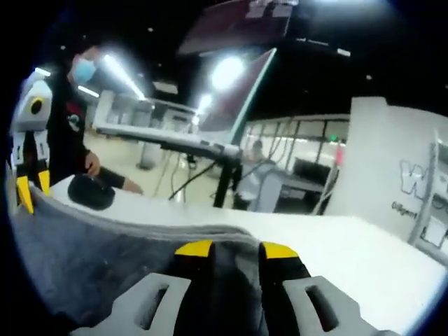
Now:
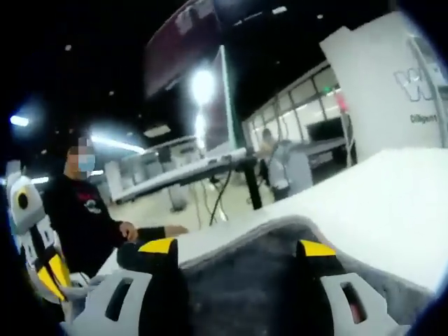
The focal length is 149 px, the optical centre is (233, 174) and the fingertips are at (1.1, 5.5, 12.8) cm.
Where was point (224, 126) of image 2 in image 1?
[228, 117]
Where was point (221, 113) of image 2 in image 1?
[231, 105]
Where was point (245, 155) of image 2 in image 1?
[236, 154]
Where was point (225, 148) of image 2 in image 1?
[219, 137]
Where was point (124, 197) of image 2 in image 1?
[105, 130]
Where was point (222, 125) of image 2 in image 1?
[227, 114]
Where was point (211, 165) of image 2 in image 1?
[201, 145]
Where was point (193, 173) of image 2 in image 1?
[181, 143]
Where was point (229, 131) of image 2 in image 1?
[234, 125]
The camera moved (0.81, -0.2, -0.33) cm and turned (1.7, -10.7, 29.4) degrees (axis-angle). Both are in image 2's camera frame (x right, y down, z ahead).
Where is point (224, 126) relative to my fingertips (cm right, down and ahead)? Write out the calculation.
In image 1: (228, 117)
Lens distortion: small
With the camera's turn undone = (228, 117) rotated by (-1.7, 10.7, -29.4) degrees = (229, 125)
Disparity in x = 229 - 224 = 5 px, too small to triangulate
Depth ~ 29.2 cm
Right of the camera ~ -1.9 cm
Down from the camera ~ -9.8 cm
From the fingertips = (right, down, depth) - fingertips = (-1.9, -9.8, 29.2) - (1.1, 5.5, 12.8) = (-3.0, -15.3, 16.4) cm
Is that point where the fingertips would close? no
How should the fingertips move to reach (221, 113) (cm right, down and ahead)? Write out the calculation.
In image 1: (231, 105)
Lens distortion: small
With the camera's turn undone = (231, 105) rotated by (-1.7, 10.7, -29.4) degrees = (226, 113)
Disparity in x = 226 - 221 = 5 px, too small to triangulate
Depth ~ 29.9 cm
Right of the camera ~ -2.6 cm
Down from the camera ~ -13.0 cm
From the fingertips = (right, down, depth) - fingertips = (-2.6, -13.0, 29.9) - (1.1, 5.5, 12.8) = (-3.7, -18.5, 17.1) cm
Is that point where the fingertips would close? no
